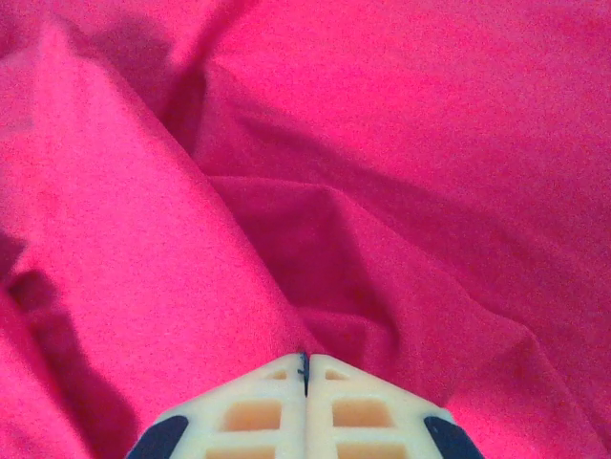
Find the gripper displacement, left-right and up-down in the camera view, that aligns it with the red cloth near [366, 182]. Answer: right 2.7 cm and up 2.0 cm
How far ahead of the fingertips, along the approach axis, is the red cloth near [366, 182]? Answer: 9.3 cm
